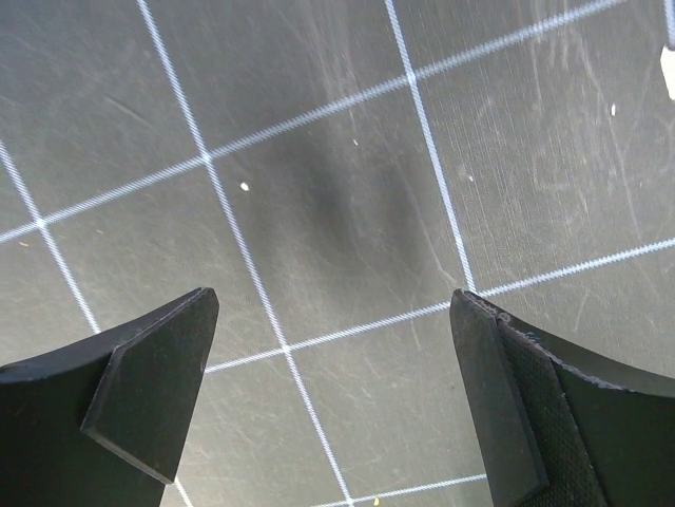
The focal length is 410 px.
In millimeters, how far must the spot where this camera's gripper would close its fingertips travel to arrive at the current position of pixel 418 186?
79

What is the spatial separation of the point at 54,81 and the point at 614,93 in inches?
10.25

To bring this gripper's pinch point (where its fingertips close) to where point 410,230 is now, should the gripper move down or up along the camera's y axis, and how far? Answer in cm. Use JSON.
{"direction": "up", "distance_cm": 2.9}

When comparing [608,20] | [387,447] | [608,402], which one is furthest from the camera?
[387,447]

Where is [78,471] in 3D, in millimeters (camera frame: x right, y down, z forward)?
(-48, 40, 75)

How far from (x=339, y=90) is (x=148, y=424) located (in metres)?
0.153

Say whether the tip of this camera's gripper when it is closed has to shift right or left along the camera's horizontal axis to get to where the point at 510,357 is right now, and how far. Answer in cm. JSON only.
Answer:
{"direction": "right", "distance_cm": 4.4}

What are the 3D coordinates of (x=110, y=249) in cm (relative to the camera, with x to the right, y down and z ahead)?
(-12.5, -0.2, 22.3)

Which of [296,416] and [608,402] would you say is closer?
[608,402]

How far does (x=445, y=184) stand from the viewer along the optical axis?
19.4 centimetres

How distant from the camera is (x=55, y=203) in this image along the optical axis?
0.720 ft

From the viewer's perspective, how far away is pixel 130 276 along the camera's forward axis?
0.226 m

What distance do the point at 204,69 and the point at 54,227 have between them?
121mm

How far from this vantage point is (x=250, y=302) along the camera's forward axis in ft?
0.729

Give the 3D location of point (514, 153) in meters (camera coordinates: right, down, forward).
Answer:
(0.079, -0.045, 0.187)

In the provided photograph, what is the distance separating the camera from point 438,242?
20.2 cm

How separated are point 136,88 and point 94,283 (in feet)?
0.359

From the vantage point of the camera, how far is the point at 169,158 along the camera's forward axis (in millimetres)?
206

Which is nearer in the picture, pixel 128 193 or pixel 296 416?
pixel 128 193

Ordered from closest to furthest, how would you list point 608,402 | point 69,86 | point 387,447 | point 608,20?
point 608,402
point 608,20
point 69,86
point 387,447

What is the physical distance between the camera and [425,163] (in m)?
0.192

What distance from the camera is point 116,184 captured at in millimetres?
212

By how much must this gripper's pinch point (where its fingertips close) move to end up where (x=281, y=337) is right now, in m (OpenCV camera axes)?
(-0.029, 0.028, 0.077)

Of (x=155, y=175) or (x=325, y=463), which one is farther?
(x=325, y=463)

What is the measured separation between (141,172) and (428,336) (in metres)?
0.170

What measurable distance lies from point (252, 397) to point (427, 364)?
10.2 cm

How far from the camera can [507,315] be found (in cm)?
11.5
